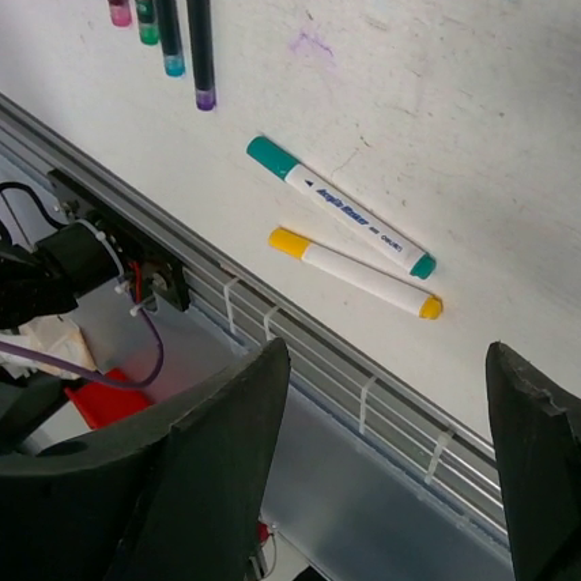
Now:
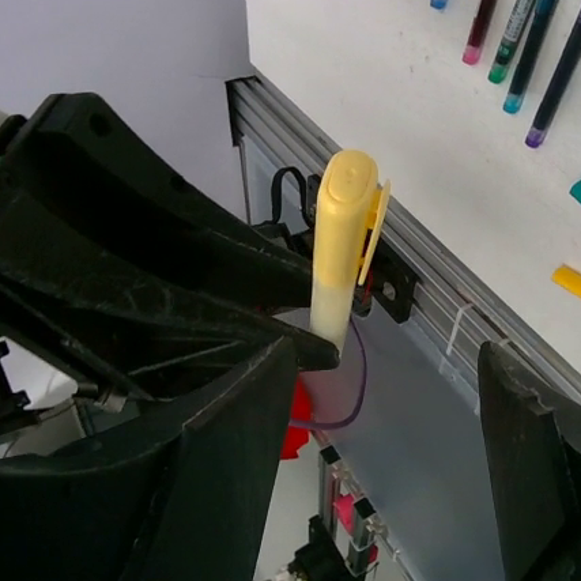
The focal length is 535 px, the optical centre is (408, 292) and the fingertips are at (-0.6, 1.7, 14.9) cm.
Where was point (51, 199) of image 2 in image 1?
out of view
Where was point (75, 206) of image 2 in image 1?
out of view
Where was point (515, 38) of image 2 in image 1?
out of view
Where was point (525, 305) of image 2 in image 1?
[267, 272]
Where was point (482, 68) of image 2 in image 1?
[136, 30]
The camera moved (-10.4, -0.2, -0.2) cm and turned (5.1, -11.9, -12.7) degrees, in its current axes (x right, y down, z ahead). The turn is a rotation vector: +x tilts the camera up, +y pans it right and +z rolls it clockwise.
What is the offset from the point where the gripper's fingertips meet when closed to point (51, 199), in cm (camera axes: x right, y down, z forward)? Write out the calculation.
In image 1: out of view, so can't triangulate
Depth by eye: about 17.2 cm
Right of the camera: about -11.7 cm
Down from the camera: about -3.0 cm
Offset = (right, down, depth) - fingertips = (-11.7, -3.0, 17.2) - (-0.6, 1.7, 14.9) = (-11.1, -4.7, 2.3) cm
Is that point where the fingertips would close? no
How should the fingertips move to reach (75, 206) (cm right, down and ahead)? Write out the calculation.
In image 1: out of view, so can't triangulate
Depth by eye: about 18.1 cm
Right of the camera: about -11.4 cm
Down from the camera: about -3.0 cm
Offset = (right, down, depth) - fingertips = (-11.4, -3.0, 18.1) - (-0.6, 1.7, 14.9) = (-10.8, -4.7, 3.2) cm
Is that point where the fingertips would close? no
